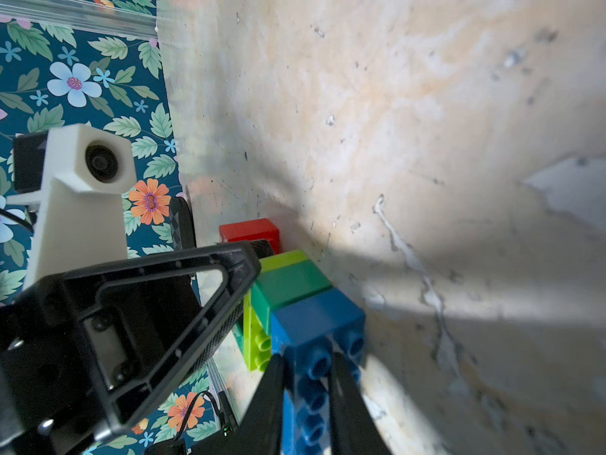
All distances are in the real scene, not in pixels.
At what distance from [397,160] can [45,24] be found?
2.707 feet

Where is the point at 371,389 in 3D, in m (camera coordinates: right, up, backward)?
(0.027, -0.060, -0.102)

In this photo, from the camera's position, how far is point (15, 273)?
51.4 cm

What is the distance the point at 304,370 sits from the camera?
8.7cm

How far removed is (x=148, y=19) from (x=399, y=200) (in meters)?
0.782

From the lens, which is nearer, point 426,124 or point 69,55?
point 426,124

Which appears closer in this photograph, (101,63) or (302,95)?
(302,95)

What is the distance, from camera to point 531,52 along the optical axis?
0.046 metres

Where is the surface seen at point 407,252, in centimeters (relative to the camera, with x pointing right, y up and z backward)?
(3.1, -0.7, -7.7)

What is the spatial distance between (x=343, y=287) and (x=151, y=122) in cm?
70.6

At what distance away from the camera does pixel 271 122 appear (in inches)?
5.28

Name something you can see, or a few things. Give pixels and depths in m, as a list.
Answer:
- blue brick (317,315): 0.096 m

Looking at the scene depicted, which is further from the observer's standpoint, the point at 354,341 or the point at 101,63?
the point at 101,63

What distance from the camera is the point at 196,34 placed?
252 millimetres

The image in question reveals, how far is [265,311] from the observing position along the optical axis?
0.102 m

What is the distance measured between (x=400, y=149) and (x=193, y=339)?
11.9 centimetres

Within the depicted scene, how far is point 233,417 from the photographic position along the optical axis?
1.386 feet

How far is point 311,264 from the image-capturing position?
4.81 inches
